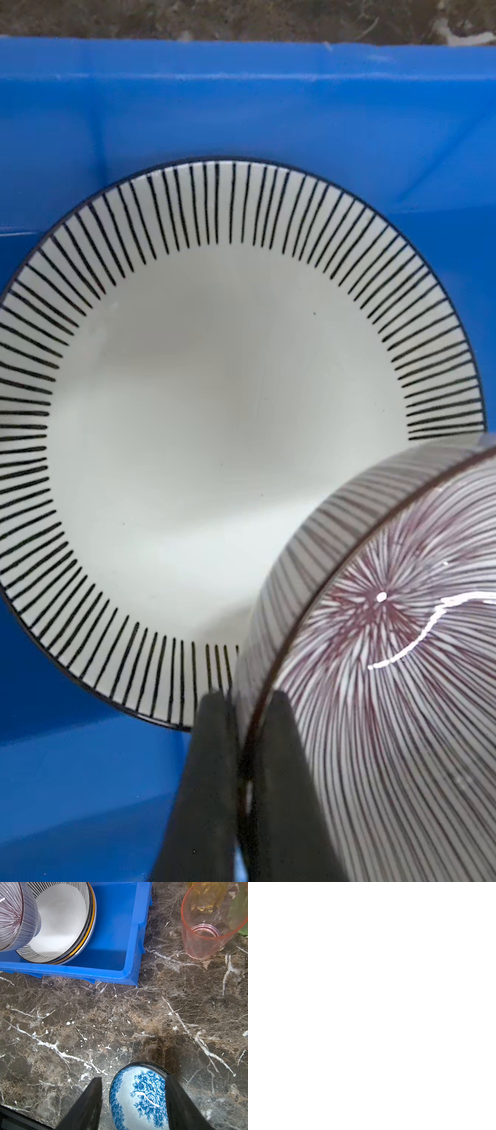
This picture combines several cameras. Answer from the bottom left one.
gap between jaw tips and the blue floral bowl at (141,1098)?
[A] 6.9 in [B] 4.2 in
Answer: [A] 6.9 in
